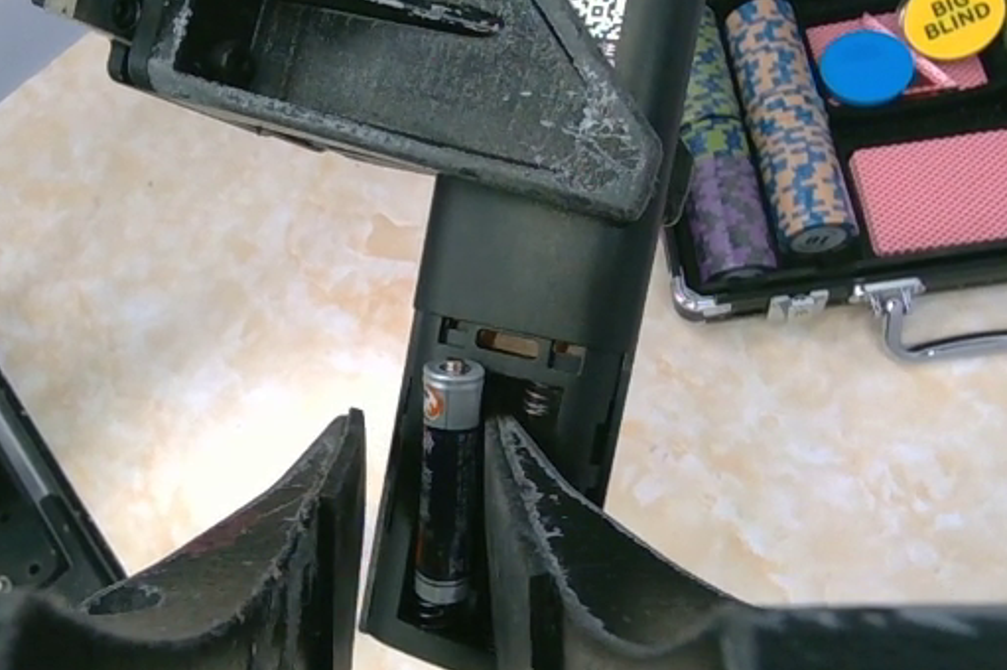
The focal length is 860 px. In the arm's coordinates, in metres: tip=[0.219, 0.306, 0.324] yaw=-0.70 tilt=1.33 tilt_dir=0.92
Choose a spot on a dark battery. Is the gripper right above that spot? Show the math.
Dark battery: pixel (448, 487)
Where the gripper would land: (425, 432)
Offset right in the picture ≈ 0.005 m
Offset up in the picture ≈ -0.010 m
Picture right, in the arm's axes = (cos(yaw), sin(yaw)) = (cos(-0.70), sin(-0.70)) = (0.765, -0.644)
Picture up, in the arm's axes = (-sin(yaw), cos(yaw)) = (0.644, 0.765)
Move = offset right * picture right + offset up * picture up = 0.005 * (0.765, -0.644) + (-0.010) * (0.644, 0.765) = (-0.003, -0.011) m
Target = tip + move = (0.219, 0.306) + (-0.003, -0.011) = (0.216, 0.295) m
Length of the move = sqrt((-0.003)^2 + (-0.011)^2) = 0.011 m
Lined up (within 0.02 m)? 0.011 < 0.02, so yes
